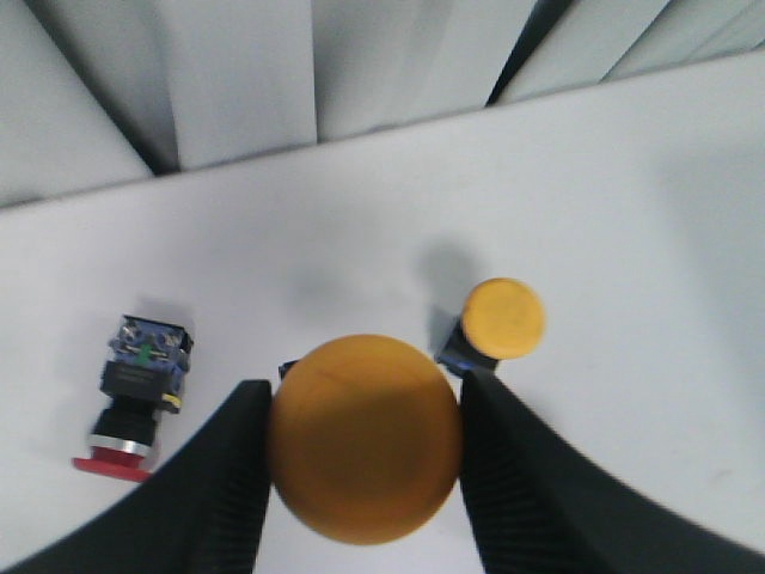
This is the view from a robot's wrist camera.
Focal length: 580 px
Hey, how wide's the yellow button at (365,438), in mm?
My estimate is 35 mm.
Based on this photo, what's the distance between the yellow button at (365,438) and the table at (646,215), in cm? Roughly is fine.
Straight line: 34 cm.
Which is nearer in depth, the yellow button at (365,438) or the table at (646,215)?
The closer one is the yellow button.
